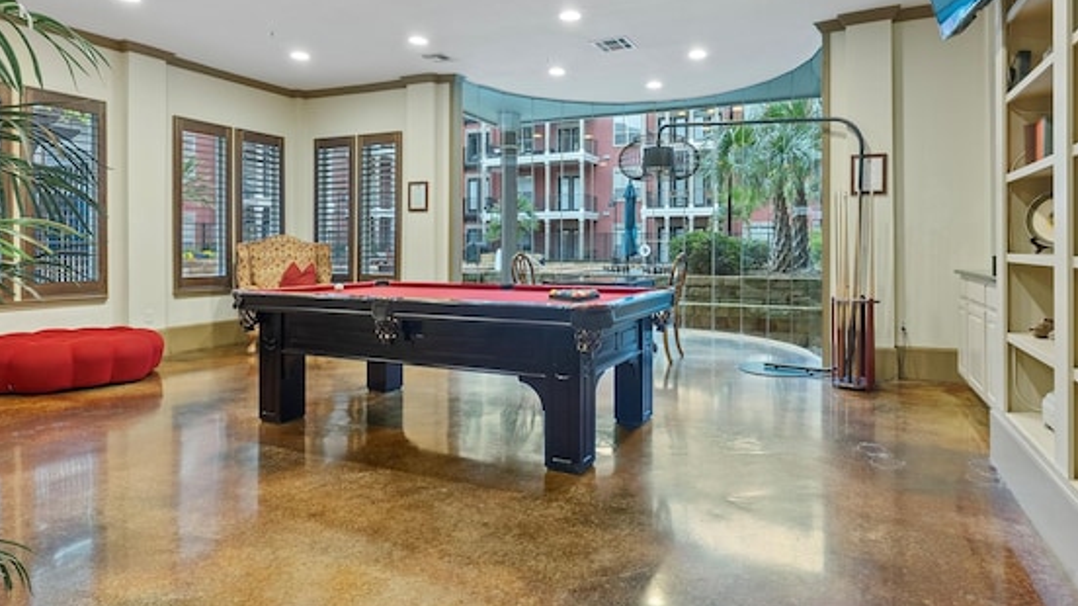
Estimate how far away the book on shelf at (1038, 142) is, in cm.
312.3
